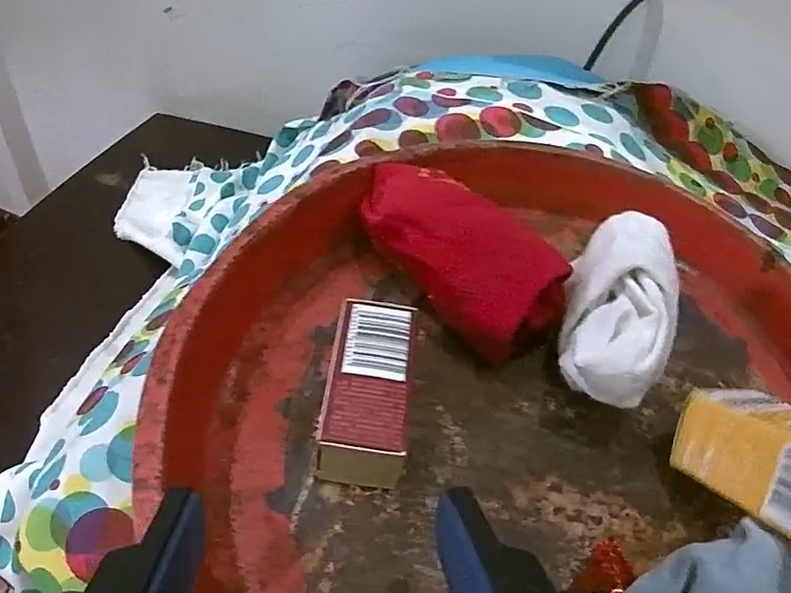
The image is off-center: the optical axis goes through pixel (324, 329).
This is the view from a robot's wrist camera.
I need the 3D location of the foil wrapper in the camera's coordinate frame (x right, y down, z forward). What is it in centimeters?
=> [9.3, 7.0, 15.8]
